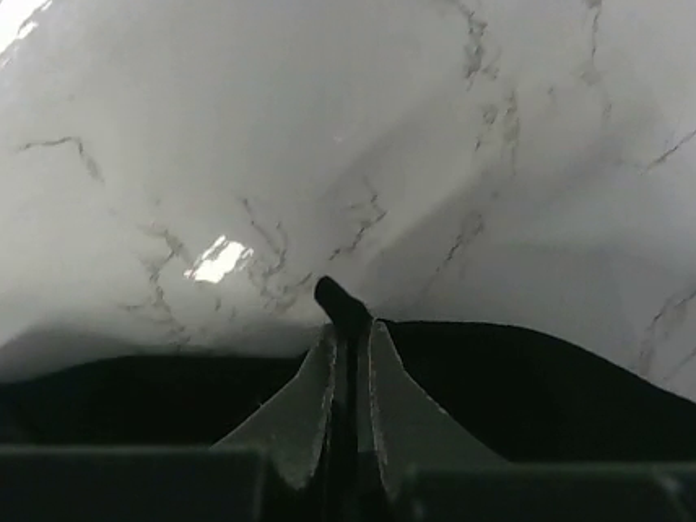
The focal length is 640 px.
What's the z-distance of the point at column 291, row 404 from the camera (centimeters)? about 9.4cm
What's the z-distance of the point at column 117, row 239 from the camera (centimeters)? about 14.3cm
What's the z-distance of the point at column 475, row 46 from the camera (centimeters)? about 13.3cm
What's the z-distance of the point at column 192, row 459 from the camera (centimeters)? about 3.4cm
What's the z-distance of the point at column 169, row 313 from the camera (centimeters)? about 15.7cm
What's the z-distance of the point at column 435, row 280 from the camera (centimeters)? about 16.7cm
